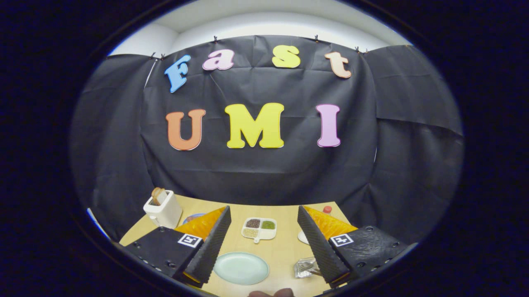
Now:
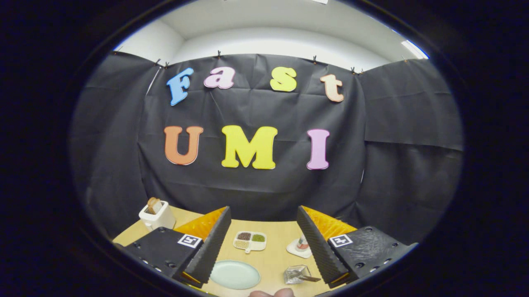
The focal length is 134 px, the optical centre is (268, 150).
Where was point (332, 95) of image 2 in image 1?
[339, 71]
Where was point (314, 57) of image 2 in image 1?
[315, 37]
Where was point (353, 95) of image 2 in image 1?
[360, 72]
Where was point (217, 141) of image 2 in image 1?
[221, 122]
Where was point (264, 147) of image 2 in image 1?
[271, 124]
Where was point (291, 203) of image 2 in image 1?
[301, 185]
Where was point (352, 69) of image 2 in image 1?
[356, 48]
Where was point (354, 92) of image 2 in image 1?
[361, 70]
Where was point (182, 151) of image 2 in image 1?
[185, 136]
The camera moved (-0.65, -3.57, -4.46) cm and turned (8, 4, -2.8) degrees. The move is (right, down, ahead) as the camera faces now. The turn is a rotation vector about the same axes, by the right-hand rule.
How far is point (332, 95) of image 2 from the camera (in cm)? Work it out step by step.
In image 1: (339, 71)
Lens distortion: too large to triangulate
Depth by eye ≈ 74.1 cm
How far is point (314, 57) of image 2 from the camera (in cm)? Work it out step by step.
In image 1: (315, 37)
Lens distortion: too large to triangulate
Depth by eye ≈ 69.4 cm
